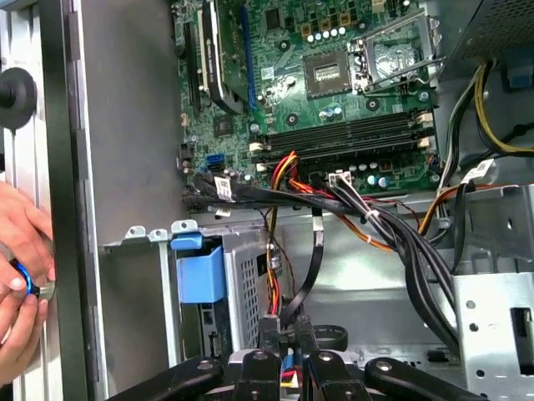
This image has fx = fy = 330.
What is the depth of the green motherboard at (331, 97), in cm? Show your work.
Physical size ≈ 24.7 cm
Endpoints: (180, 97), (434, 97)
Apparent size = 434 - 180 = 254 px
Distance = focal length * physical size / apparent size = 330 * 24.7 / 254 = 32.1 cm
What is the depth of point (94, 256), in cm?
19.7
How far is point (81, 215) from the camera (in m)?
0.198
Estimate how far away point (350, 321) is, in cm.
31.3
